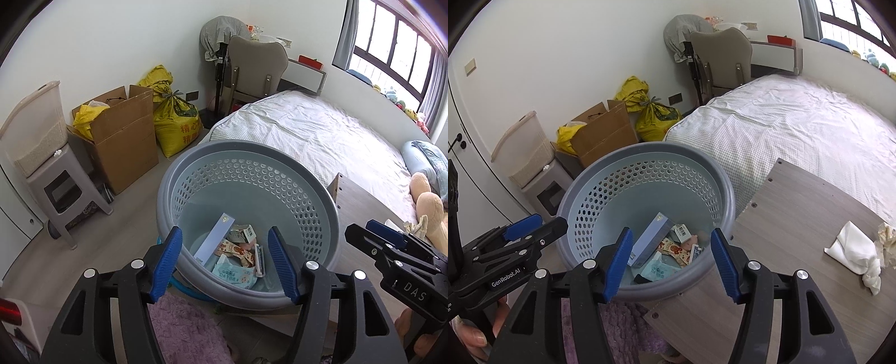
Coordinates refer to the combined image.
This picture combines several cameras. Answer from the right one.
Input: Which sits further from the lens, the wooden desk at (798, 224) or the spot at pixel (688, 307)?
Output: the wooden desk at (798, 224)
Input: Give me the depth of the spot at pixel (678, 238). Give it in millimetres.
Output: 372mm
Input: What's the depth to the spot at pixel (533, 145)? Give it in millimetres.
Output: 666mm
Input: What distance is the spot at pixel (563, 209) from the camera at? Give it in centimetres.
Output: 22.9cm
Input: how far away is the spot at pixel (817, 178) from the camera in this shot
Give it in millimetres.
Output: 210mm
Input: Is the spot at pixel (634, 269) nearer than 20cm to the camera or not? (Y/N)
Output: N
